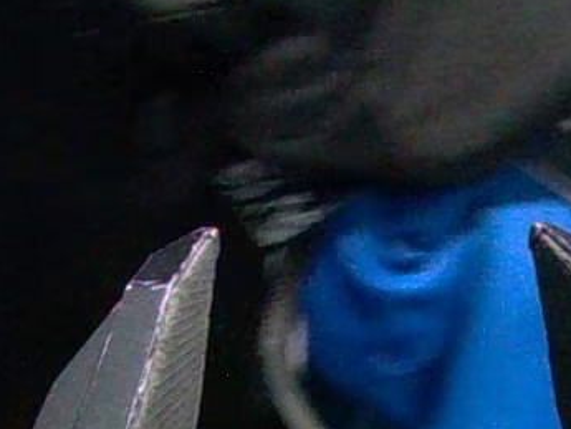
In camera coordinates, the blue garment at (452, 335) has a depth of 18cm.
The camera is separated from pixel (383, 274) by 19cm.
Between pixel (192, 313) and pixel (328, 133), the more distant from the lens is pixel (328, 133).
